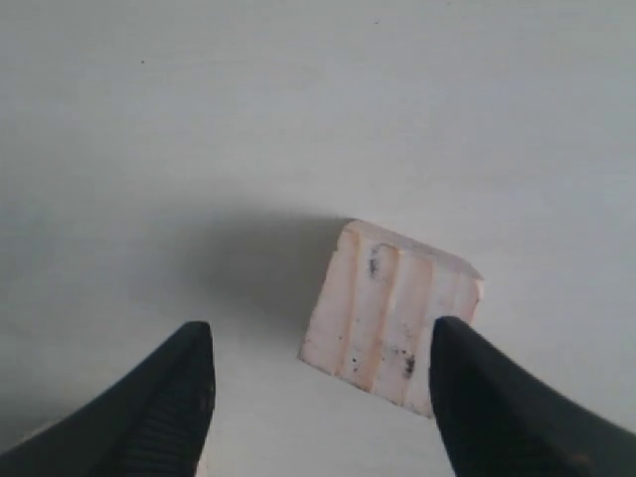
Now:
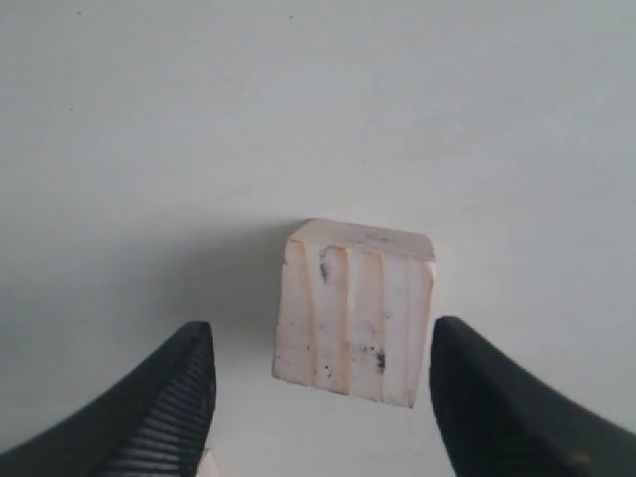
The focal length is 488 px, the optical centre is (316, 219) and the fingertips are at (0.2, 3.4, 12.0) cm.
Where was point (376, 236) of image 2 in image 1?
[423, 248]
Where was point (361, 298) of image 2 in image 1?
[404, 301]
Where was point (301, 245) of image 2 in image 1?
[355, 237]
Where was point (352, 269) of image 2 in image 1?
[401, 271]
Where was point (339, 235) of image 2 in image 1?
[389, 237]
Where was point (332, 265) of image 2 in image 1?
[382, 263]
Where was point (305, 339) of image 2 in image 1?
[339, 328]
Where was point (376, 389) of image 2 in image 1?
[398, 392]
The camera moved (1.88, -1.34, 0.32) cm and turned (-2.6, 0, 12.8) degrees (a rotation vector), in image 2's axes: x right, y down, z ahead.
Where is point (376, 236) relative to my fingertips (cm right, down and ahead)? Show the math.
Same point in image 1: (423, 248)
Lens distortion: small
With the camera's turn undone = (423, 248) rotated by (2.6, 0, -12.8) degrees = (424, 202)
Disparity in x = 424 - 376 = 48 px
Pixels from centre = 424 - 316 = 108 px
Depth = (focal length · move right - pixels from centre · move ahead) / disparity = (488 · 1.88 - 108 · 0.32) / 48 = (917.44 - 34.56) / 48 = 882.88 / 48 = 18.4 cm
Right of the camera = (x - centre x) · depth / focal length = (376 - 316) · 18.4 / 488 = 2.3 cm
Down from the camera = (y - centre y) · depth / focal length = (236 - 219) · 18.4 / 488 = 0.6 cm
From the fingertips = (right, down, depth) - fingertips = (2.3, 0.6, 18.4) - (0.2, 3.4, 12.0) = (2.1, -2.8, 6.4) cm
Between the fingers? no
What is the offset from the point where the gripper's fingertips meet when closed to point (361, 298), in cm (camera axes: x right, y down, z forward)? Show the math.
Same point in image 1: (404, 301)
Lens distortion: small
With the camera's turn undone = (404, 301) rotated by (2.6, 0, -12.8) degrees = (417, 257)
Disparity in x = 417 - 361 = 56 px
Pixels from centre = 417 - 316 = 101 px
Depth = (focal length · move right - pixels from centre · move ahead) / disparity = (488 · 1.88 - 101 · 0.32) / 56 = (917.44 - 32.32) / 56 = 885.12 / 56 = 15.8 cm
Right of the camera = (x - centre x) · depth / focal length = (361 - 316) · 15.8 / 488 = 1.5 cm
Down from the camera = (y - centre y) · depth / focal length = (298 - 219) · 15.8 / 488 = 2.6 cm
From the fingertips = (right, down, depth) - fingertips = (1.5, 2.6, 15.8) - (0.2, 3.4, 12.0) = (1.3, -0.8, 3.8) cm
Between the fingers? no
